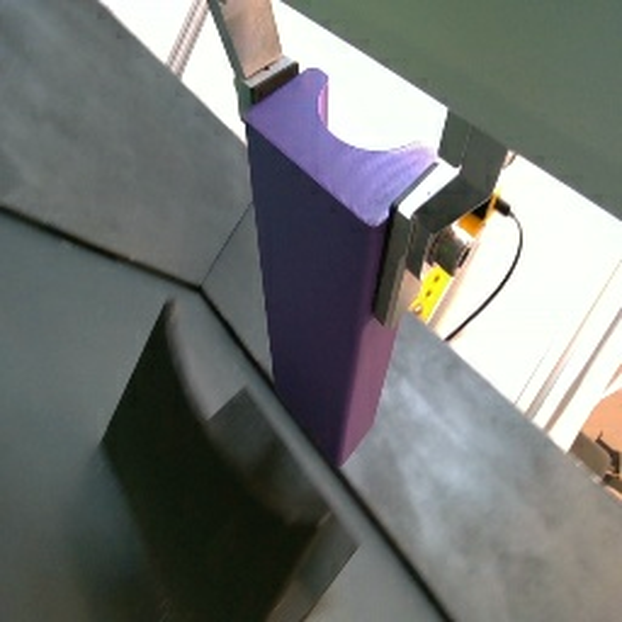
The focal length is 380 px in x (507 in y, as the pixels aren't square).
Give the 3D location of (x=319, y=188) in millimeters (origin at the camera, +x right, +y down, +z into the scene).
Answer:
(5, -28, 114)

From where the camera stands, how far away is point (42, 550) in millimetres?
153

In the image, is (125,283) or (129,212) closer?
(125,283)

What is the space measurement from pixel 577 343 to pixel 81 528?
0.538m

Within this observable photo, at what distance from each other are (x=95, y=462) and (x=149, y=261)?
264 millimetres

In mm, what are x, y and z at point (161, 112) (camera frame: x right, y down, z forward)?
(-176, -186, 467)

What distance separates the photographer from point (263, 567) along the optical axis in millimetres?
153

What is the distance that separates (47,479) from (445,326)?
0.525 meters

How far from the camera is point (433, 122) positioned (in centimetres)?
65.3

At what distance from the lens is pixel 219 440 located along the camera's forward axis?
0.176m

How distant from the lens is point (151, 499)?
18.9 centimetres

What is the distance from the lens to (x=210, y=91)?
88.7 centimetres

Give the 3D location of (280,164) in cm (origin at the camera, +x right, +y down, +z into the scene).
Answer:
(-0.7, -3.6, 12.3)

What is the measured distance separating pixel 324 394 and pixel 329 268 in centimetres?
6.5

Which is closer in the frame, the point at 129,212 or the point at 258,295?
the point at 129,212

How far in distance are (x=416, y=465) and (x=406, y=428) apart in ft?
0.104

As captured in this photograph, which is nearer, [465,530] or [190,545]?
[190,545]

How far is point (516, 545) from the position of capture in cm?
34.7

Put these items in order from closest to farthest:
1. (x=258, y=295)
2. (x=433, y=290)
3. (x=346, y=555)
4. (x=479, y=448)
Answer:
(x=346, y=555), (x=479, y=448), (x=258, y=295), (x=433, y=290)

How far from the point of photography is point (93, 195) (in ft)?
1.252

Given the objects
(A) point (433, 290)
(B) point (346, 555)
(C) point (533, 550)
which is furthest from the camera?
(A) point (433, 290)

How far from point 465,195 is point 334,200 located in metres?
0.036

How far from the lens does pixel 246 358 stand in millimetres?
456
